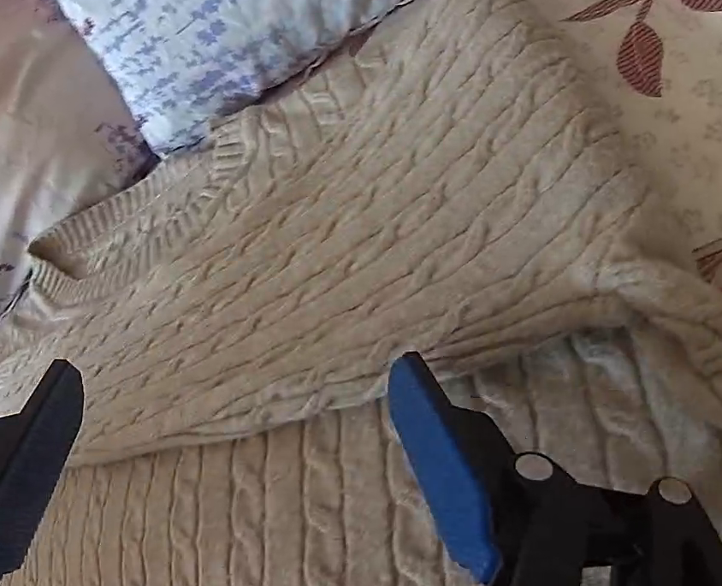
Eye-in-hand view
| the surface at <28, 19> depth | 25 centimeters |
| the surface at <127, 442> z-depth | 20 centimeters |
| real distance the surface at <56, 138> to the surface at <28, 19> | 8 centimeters |
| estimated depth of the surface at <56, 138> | 28 centimeters |
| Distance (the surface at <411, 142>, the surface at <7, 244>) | 31 centimeters |
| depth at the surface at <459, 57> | 17 centimeters |
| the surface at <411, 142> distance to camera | 18 centimeters |
